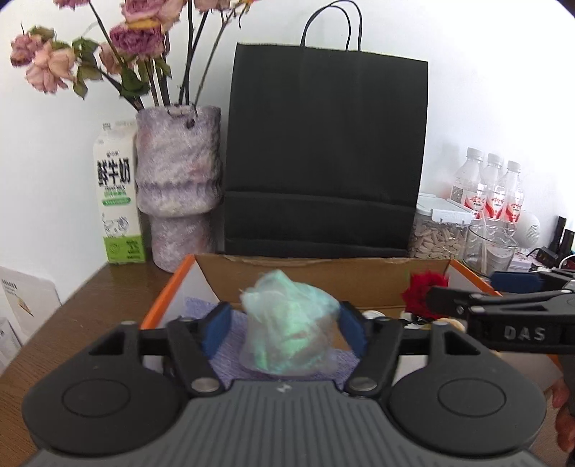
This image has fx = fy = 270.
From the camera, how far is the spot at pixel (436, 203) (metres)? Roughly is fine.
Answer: Approximately 0.36 metres
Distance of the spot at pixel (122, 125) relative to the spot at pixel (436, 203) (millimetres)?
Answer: Approximately 501 millimetres
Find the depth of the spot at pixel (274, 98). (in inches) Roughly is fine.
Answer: Approximately 12 inches
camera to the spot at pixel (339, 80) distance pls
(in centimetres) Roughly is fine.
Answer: Approximately 28 centimetres
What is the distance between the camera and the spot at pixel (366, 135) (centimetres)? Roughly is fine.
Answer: Approximately 30 centimetres
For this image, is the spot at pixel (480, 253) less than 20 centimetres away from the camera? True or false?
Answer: False
